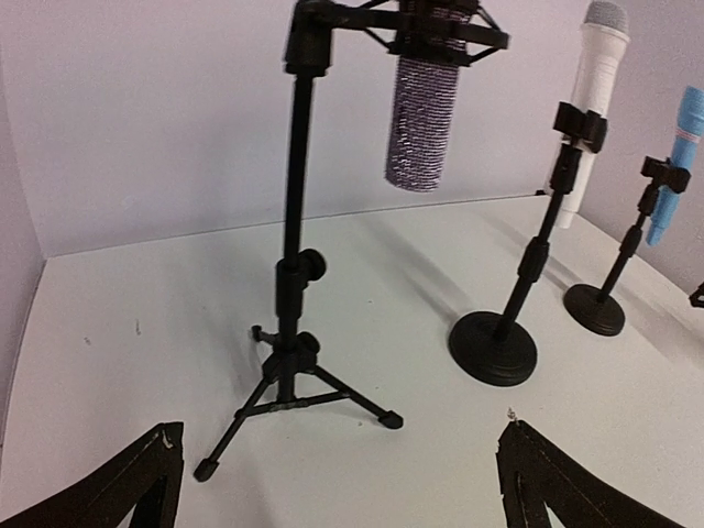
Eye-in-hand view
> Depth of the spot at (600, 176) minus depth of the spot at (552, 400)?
16.5 inches.
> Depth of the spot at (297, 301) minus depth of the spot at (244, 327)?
-6.3 inches.
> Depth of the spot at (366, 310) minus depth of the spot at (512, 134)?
-12.5 inches.
